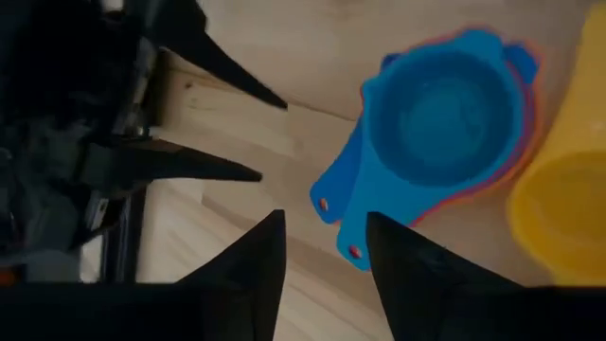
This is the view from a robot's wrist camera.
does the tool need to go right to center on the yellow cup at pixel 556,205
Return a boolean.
True
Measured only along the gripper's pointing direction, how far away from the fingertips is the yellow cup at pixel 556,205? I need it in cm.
5.4 cm
